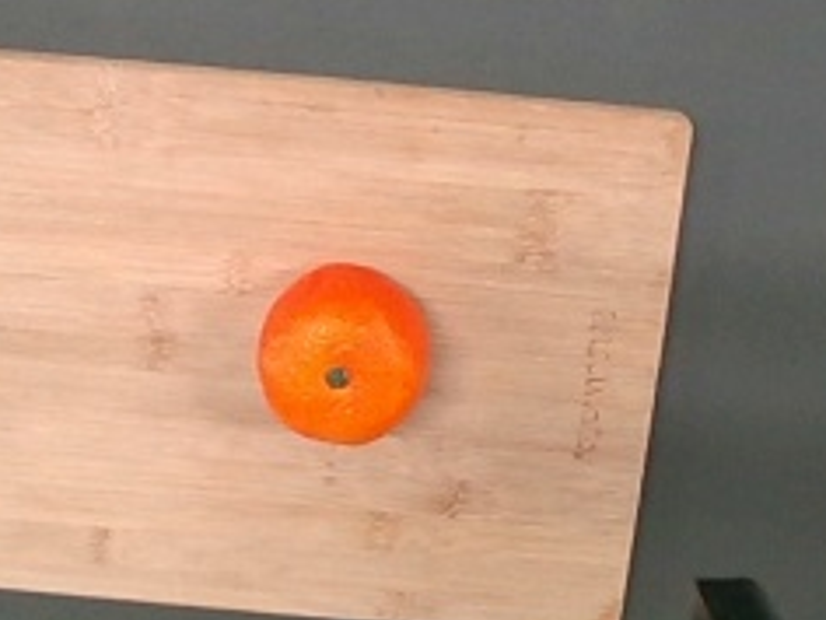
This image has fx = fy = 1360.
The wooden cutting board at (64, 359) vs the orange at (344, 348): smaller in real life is the orange.
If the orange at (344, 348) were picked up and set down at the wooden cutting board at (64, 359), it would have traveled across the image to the left.
